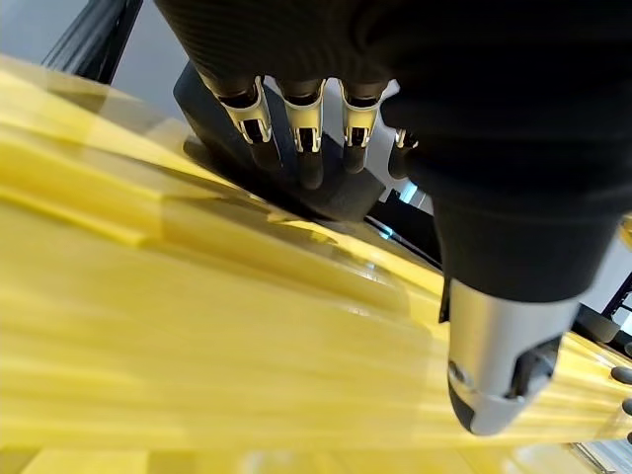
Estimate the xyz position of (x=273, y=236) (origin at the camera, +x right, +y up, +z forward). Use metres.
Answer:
(-0.015, 0.005, 0.092)

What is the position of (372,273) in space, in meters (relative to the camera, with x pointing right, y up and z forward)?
(0.018, -0.007, 0.113)

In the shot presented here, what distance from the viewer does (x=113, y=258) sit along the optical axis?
7.3 cm

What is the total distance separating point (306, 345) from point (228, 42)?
0.282 feet

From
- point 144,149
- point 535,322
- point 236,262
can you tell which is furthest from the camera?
point 144,149

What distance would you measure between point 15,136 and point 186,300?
51mm

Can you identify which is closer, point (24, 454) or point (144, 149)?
point (24, 454)

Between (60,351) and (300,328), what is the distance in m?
0.061

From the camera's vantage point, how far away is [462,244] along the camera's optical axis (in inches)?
2.45

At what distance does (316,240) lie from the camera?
0.361 ft

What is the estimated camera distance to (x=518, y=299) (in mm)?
62

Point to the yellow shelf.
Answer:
(197,326)

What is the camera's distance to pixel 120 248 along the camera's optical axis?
7.3 cm

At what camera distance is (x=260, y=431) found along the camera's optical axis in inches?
4.17

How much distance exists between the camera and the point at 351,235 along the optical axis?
0.191 metres

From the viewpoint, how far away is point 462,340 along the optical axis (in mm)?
75
